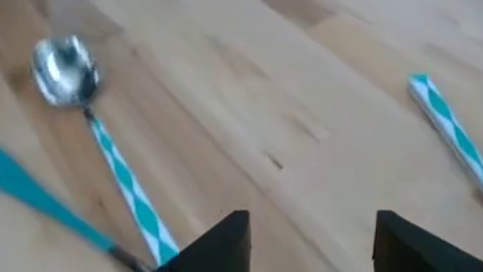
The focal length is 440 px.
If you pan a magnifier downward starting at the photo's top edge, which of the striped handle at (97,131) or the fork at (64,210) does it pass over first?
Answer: the striped handle
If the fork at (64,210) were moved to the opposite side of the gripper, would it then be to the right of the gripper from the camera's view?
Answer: yes
